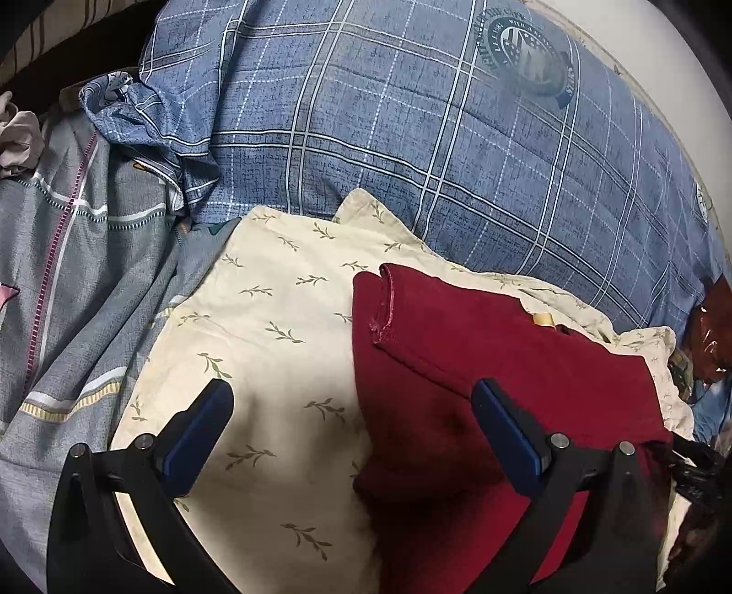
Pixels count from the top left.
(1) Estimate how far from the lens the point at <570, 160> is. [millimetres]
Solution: 242 millimetres.
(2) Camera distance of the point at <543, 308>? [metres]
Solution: 0.284 metres.
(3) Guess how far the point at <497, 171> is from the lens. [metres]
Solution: 0.259 metres.
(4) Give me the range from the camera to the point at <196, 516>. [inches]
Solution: 3.4 inches.
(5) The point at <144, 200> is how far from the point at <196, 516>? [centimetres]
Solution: 27.1 centimetres.
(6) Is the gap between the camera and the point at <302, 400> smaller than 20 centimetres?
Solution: Yes.
